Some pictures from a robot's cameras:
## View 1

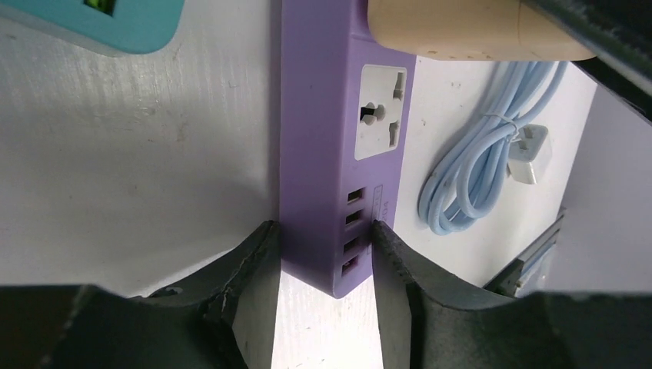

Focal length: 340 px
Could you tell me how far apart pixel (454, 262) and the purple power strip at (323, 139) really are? I'd say 25.5 centimetres.
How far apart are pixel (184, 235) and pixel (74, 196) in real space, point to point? ~3.9 centimetres
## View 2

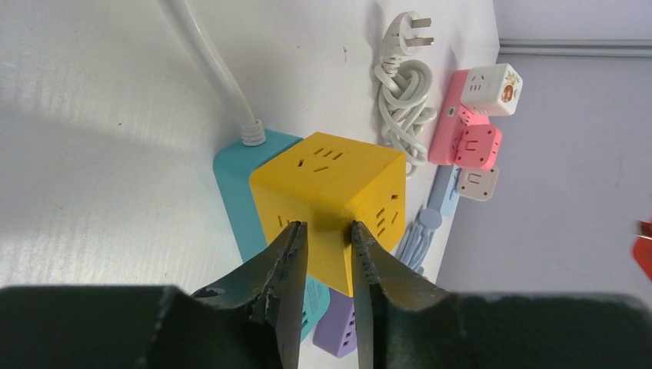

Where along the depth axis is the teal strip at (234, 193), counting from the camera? It's 19.8 centimetres away.
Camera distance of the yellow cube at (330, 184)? The camera is 16.1 centimetres from the yellow cube at (330, 184).
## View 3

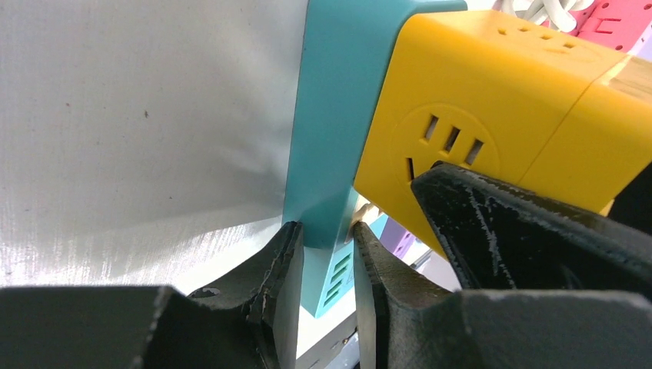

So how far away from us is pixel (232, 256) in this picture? It's 15.0 centimetres away.
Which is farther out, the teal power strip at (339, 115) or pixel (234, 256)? It's pixel (234, 256).
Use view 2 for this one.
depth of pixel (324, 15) 25.6 centimetres.
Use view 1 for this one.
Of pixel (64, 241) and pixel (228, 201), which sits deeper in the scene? Pixel (228, 201) is further.
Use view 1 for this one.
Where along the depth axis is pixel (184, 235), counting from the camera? Approximately 13.2 centimetres.
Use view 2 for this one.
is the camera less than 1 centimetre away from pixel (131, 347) no
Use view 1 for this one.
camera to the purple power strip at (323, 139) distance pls Around 12.4 centimetres.
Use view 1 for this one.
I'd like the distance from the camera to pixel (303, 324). Maybe 19.2 centimetres.
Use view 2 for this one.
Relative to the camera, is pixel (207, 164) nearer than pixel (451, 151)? yes
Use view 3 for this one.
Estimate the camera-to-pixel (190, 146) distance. 10.7 centimetres or so.
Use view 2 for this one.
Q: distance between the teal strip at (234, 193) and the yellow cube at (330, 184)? 6.8 centimetres or so.
